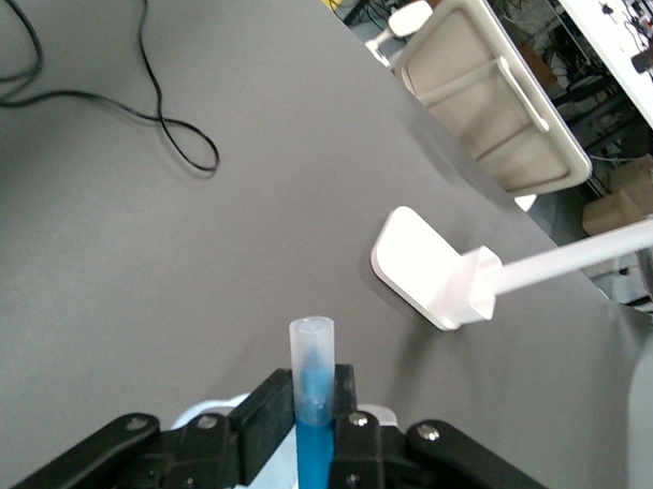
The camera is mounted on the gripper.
**Question:** From this vantage point, how far off is the spot at pixel (230, 271)?
**Answer:** 432 mm

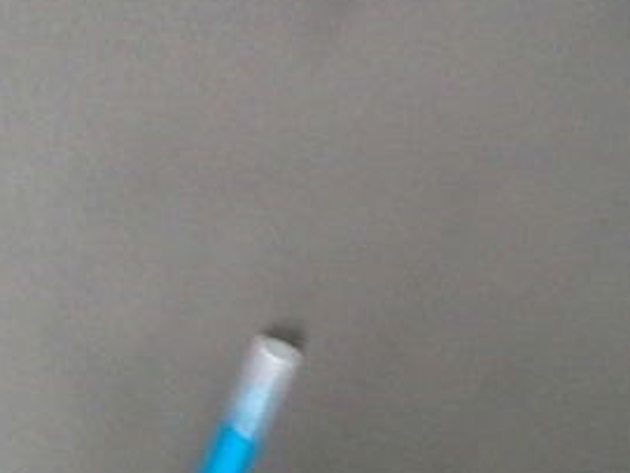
**Question:** From this vantage point, how far off is the spot at pixel (339, 196)?
**Answer:** 304 mm

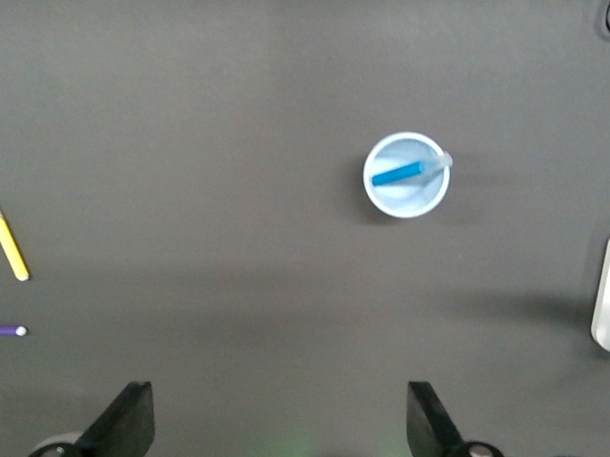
**Question:** From this vantage point, how far off is the spot at pixel (222, 267)?
**Answer:** 621 mm

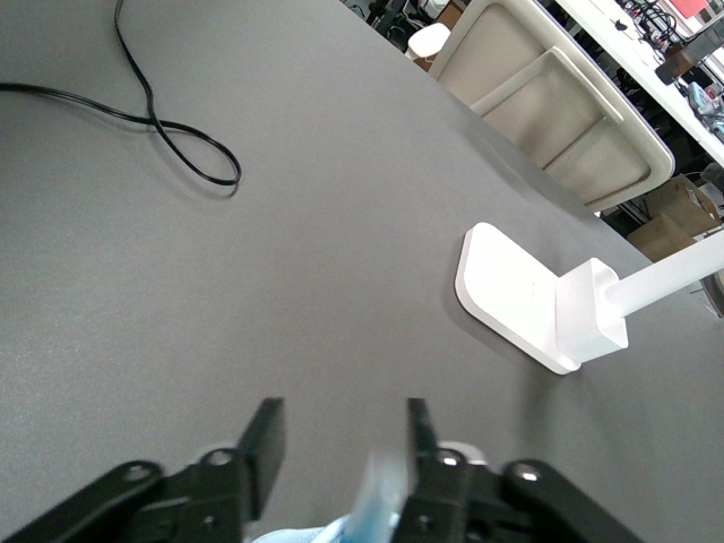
**Question:** From this vantage point, how far off is the spot at pixel (330, 335)?
**Answer:** 327 mm

